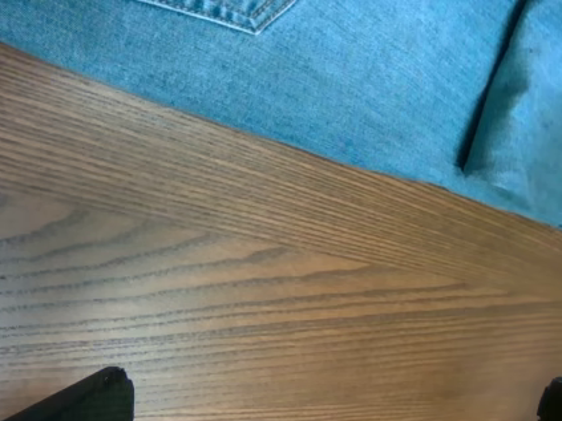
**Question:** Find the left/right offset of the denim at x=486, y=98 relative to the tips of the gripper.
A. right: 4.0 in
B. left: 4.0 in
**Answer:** A. right: 4.0 in

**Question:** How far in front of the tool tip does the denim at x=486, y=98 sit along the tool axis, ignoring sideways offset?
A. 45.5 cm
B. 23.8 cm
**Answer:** B. 23.8 cm

